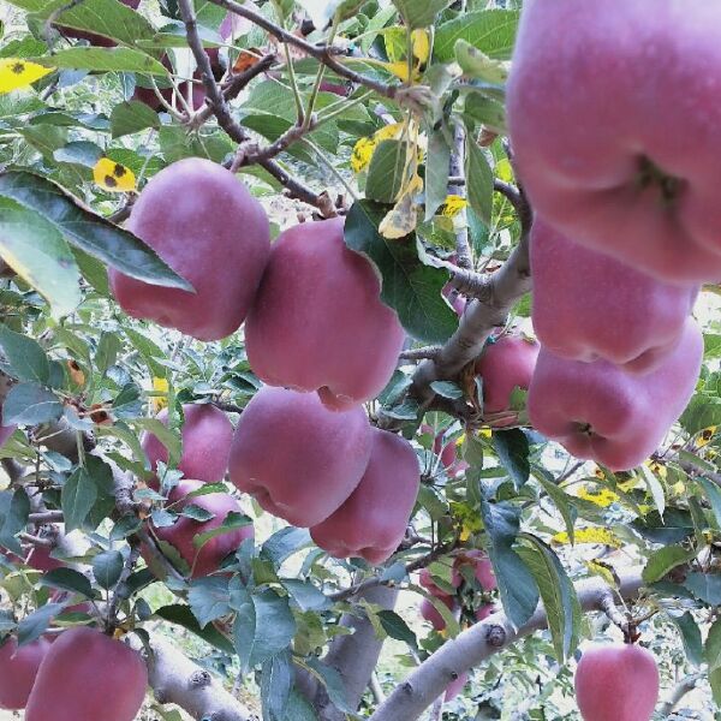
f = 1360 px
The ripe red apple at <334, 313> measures 7.2 centimeters across.
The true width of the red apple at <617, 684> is 6.6 centimeters.
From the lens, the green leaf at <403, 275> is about 67.4 centimeters away.
